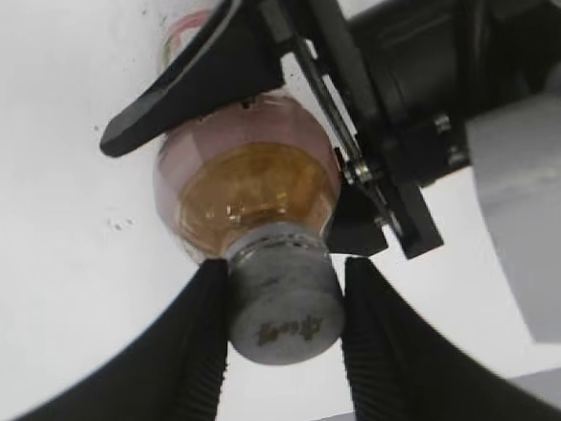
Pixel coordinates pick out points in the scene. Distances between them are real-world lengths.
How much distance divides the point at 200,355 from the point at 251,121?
76 mm

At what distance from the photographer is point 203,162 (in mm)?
135

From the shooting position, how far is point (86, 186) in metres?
0.319

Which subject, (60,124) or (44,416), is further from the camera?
(60,124)

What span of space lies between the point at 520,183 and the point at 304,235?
2.02 inches

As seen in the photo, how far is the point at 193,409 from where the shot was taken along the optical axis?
0.079m

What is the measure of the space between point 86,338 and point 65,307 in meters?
0.036

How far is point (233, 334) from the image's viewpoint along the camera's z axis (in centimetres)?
11.1

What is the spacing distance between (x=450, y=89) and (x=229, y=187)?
0.068 metres

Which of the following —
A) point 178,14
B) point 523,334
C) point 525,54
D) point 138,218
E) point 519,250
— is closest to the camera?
point 519,250

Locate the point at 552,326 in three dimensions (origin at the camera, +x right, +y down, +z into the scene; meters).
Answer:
(0.067, 0.029, 0.116)

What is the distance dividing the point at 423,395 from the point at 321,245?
0.187 feet

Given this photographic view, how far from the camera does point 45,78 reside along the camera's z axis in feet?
0.911

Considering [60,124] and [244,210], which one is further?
[60,124]

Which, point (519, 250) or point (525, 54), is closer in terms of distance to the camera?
point (519, 250)

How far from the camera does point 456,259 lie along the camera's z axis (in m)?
0.429

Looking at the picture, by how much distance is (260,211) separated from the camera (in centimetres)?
13.0

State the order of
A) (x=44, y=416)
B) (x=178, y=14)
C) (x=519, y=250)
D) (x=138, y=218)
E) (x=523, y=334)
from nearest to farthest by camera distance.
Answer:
1. (x=44, y=416)
2. (x=519, y=250)
3. (x=178, y=14)
4. (x=138, y=218)
5. (x=523, y=334)

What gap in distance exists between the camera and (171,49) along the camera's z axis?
256mm

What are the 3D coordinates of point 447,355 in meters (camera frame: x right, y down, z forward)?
(0.027, 0.024, 0.077)

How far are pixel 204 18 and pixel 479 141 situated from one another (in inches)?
7.78

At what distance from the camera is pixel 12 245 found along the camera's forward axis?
33.2 centimetres

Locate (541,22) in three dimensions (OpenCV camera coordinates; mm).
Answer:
(71, -51, 126)
